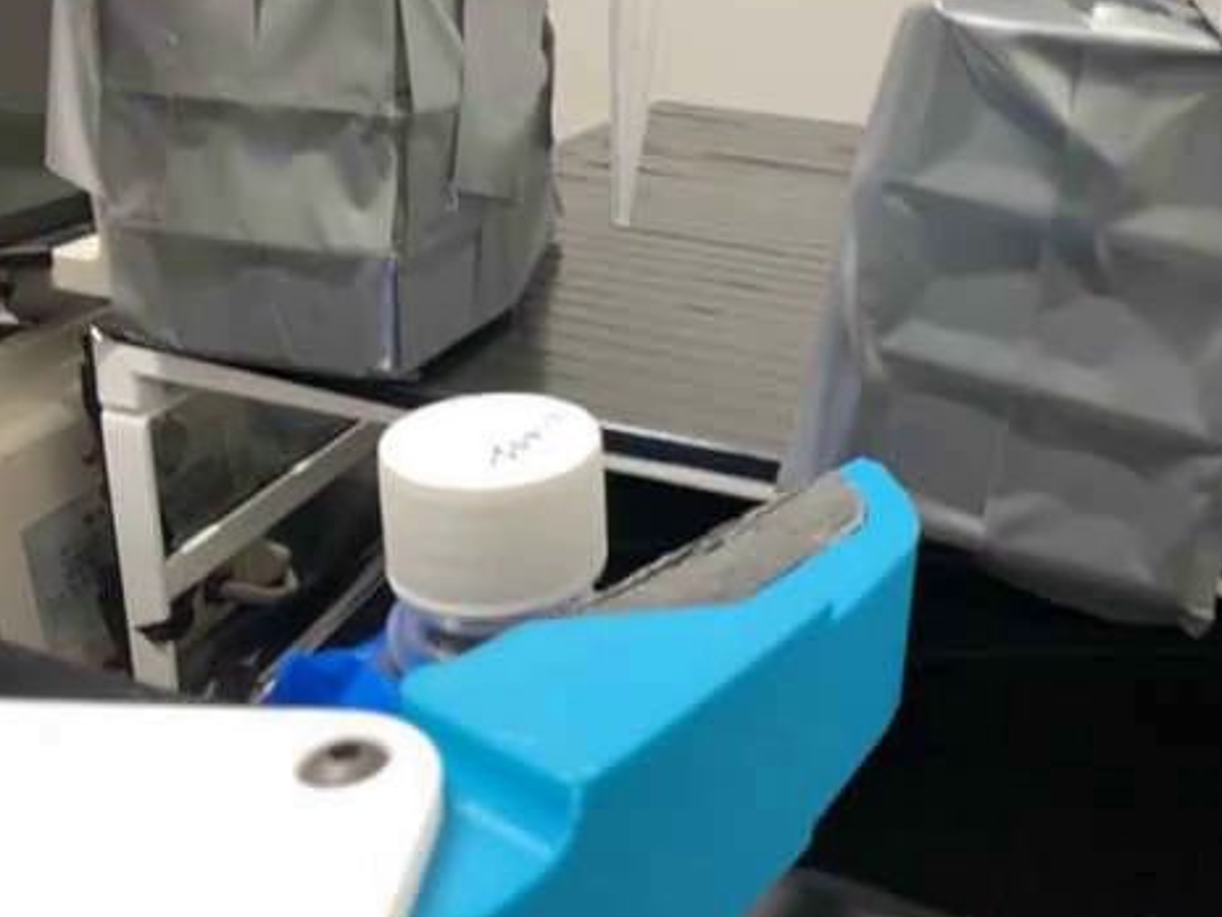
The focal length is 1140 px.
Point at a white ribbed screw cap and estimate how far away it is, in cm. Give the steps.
Position in the image: (491, 478)
Edges: (485, 397), (500, 615)
Size in pixels = √((500 − 485)² + (615 − 397)²) = 219 px
Real size ≈ 4.0 cm
Distance from the camera = focal length × real size / size in pixels = 1140 × 4.0 / 219 = 20.8 cm
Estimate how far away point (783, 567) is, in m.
0.10
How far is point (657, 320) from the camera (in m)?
0.38
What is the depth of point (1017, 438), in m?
0.24
